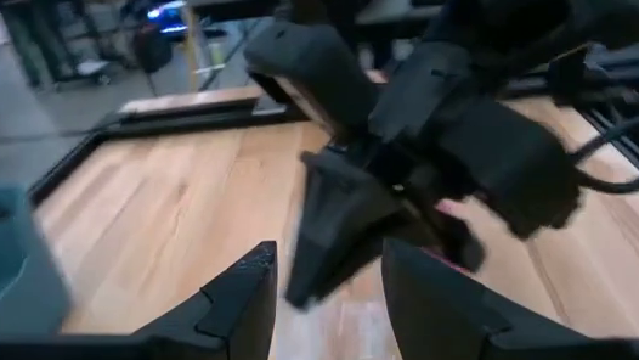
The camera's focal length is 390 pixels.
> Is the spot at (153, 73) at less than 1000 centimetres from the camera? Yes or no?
Yes
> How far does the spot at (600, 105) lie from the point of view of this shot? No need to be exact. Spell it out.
Fifty-three centimetres
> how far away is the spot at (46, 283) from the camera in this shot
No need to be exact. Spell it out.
Thirty-two centimetres
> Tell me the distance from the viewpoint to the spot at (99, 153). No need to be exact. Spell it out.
Sixty-three centimetres
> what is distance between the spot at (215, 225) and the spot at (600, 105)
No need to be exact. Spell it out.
Fifty-one centimetres
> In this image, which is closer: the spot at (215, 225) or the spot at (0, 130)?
The spot at (215, 225)
